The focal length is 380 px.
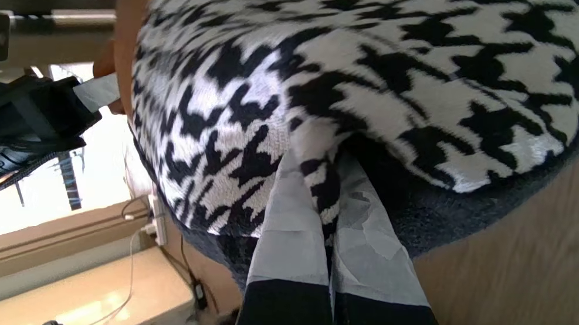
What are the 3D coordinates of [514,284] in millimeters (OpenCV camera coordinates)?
(263, 144, 440)

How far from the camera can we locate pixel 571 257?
387mm

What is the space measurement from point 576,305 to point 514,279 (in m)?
0.062

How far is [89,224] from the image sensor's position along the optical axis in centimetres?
148.9

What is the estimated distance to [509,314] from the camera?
1.481 feet

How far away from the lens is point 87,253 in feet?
4.821

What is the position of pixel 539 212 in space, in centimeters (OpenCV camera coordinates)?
(26.5, 5.3, 40.1)

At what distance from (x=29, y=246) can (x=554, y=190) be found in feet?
5.195

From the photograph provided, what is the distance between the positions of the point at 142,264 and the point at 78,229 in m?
0.283

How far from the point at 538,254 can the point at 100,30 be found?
27.55 inches

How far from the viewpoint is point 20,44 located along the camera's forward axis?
574 mm

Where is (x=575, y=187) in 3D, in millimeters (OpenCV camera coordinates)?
(281, 25, 372)

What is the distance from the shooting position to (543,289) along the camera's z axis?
0.416m

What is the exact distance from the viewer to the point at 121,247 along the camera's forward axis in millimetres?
1547

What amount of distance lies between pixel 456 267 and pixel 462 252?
27mm

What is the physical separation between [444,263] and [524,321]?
10.9 centimetres

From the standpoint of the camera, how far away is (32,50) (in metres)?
0.583

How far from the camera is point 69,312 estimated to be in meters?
1.307
